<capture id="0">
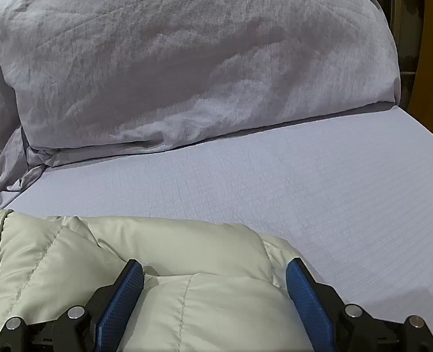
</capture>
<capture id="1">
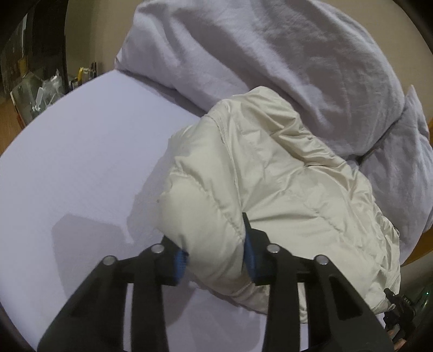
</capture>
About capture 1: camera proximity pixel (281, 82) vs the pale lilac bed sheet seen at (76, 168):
The pale lilac bed sheet seen at (76, 168)
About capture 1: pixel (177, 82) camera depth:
24.3 cm
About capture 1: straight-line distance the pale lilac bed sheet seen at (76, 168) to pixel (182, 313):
20.2 cm
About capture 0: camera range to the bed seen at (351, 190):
18.6 cm
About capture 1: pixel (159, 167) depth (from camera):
19.8 cm
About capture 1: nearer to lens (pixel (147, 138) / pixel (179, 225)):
Pixel (179, 225)
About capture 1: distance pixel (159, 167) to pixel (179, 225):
12.9 cm
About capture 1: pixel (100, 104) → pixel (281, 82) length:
30.1 cm
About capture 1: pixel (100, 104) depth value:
21.8 cm
